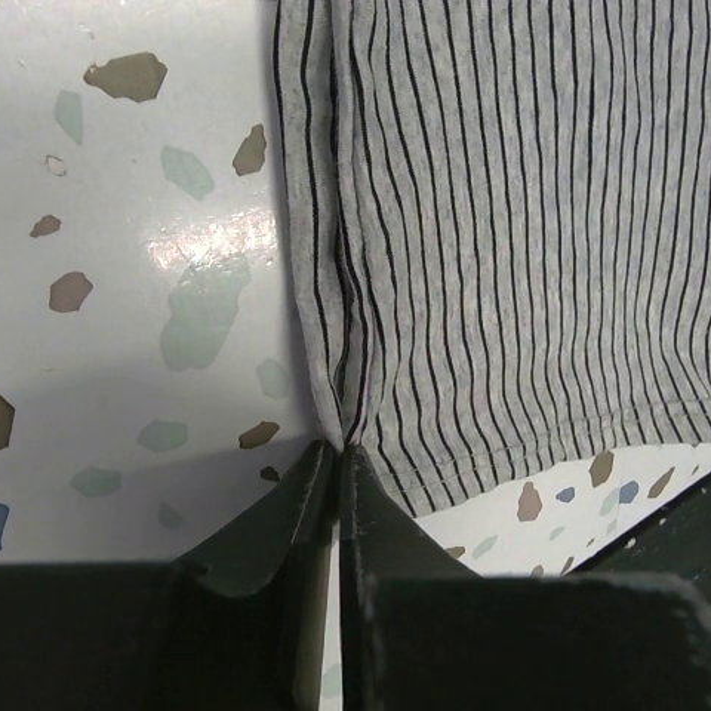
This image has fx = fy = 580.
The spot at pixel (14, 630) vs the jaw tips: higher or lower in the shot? The spot at pixel (14, 630) is lower in the shot.
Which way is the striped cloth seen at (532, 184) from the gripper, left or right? Confirmed: right.
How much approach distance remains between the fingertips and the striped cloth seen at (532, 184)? Close to 5.9 cm.
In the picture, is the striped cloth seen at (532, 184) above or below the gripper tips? The striped cloth seen at (532, 184) appears above the gripper tips in the picture.
